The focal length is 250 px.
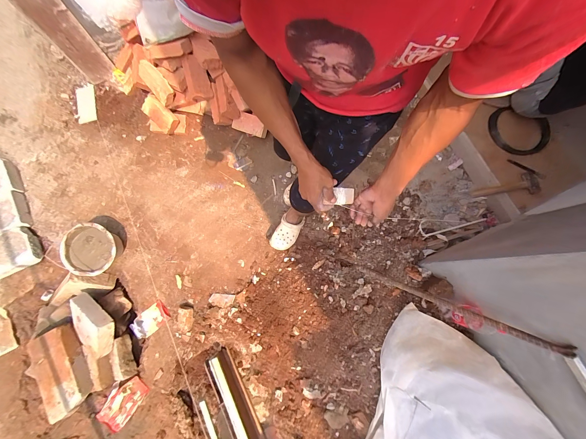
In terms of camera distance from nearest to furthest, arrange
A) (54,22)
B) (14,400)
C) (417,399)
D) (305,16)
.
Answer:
(305,16) < (417,399) < (54,22) < (14,400)

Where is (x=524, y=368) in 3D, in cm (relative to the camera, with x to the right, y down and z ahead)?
(76.1, 49.1, 83.0)

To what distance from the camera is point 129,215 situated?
4.181 ft

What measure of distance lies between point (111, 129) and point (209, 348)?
121.8 cm

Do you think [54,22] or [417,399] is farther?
[54,22]

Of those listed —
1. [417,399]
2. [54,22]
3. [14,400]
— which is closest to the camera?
[417,399]

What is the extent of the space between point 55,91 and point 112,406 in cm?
154.6

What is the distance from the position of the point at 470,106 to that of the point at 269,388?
1247 mm

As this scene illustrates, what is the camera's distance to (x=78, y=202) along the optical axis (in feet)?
4.199

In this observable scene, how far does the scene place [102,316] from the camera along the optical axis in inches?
45.72

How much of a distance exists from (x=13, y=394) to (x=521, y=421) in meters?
2.037

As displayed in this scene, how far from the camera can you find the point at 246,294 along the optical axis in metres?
1.182

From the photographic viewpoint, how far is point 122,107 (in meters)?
1.302

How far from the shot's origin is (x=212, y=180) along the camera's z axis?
1.321m

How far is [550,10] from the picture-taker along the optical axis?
0.177 metres

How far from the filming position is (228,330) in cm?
117.6

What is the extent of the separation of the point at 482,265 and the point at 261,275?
2.824ft

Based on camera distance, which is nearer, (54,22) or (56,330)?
(54,22)

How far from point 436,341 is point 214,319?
928 millimetres

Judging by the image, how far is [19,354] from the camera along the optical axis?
1203 mm

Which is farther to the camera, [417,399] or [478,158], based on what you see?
[478,158]

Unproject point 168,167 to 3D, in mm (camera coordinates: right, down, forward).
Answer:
(-640, -267, 1297)

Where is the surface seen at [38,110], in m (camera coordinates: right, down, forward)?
(-1.244, -0.534, 1.235)
